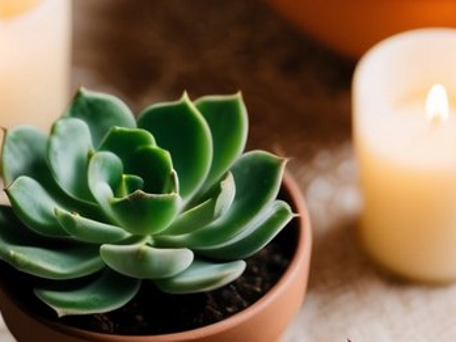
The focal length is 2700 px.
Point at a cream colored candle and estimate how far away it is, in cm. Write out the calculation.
Position in the image: (437, 151)
Endpoints: (437, 278), (439, 29)
Apparent span = sqrt((439 - 437)^2 + (278 - 29)^2) = 249 px
True span ≈ 9.6 cm
Depth = focal length * true span / apparent span = 2700 * 9.6 / 249 = 104.1 cm
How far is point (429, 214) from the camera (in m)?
1.034
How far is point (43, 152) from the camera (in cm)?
94.2
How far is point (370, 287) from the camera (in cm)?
105.5
